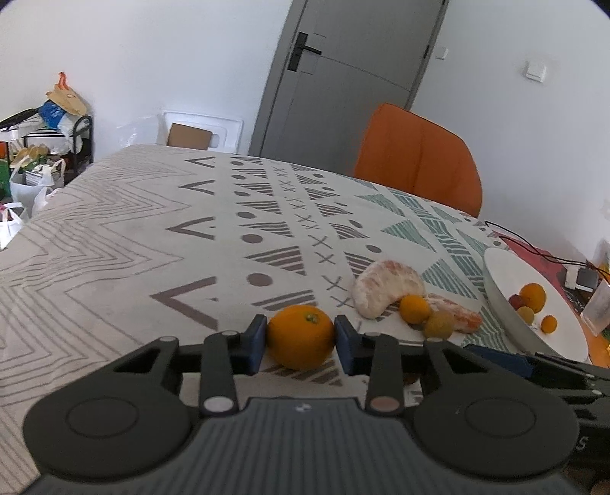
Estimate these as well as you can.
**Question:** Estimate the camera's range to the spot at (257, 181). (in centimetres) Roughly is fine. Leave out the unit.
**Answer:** 35

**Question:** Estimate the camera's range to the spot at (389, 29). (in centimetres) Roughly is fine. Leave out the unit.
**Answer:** 120

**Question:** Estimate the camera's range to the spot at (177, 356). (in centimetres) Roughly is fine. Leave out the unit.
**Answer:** 9

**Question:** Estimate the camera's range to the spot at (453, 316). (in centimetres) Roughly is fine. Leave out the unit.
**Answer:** 21

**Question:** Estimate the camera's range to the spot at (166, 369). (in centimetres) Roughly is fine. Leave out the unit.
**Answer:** 7

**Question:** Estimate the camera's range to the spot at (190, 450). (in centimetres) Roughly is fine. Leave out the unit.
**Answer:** 4

